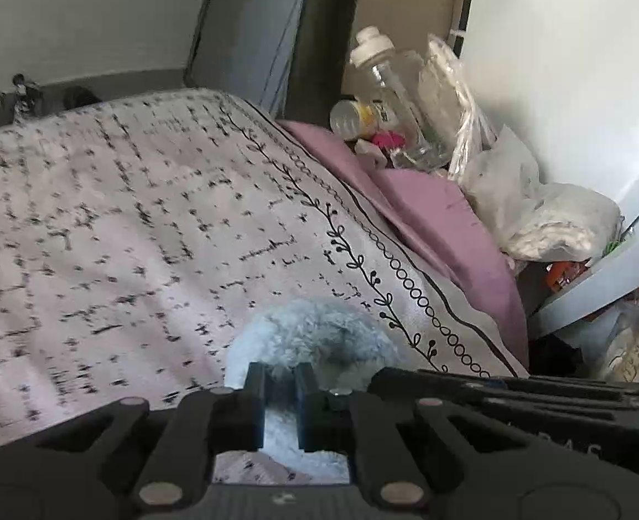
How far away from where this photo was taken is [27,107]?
93.3cm

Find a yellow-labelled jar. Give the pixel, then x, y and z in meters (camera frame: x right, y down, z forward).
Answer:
(358, 115), at (0.062, -0.217, 0.596)

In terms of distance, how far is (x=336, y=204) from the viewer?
394mm

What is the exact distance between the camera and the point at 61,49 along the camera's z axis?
102.7 cm

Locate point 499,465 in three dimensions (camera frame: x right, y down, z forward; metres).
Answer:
(0.034, 0.037, 0.063)

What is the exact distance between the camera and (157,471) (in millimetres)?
61

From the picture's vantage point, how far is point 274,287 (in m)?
0.319

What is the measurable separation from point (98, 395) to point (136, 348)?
4.4 cm

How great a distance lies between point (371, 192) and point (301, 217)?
0.120 meters

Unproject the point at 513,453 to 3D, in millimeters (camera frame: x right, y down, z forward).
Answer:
(38, 36, 67)

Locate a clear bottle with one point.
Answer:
(384,70)

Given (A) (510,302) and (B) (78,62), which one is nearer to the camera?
(A) (510,302)

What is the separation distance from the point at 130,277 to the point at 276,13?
1.091 meters

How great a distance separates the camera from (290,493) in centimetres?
5.9

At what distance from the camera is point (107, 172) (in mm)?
332

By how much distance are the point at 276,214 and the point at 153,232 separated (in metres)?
0.110

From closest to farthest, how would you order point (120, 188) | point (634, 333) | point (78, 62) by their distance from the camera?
point (120, 188)
point (634, 333)
point (78, 62)

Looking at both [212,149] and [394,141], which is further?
[394,141]

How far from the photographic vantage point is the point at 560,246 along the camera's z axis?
0.473 m
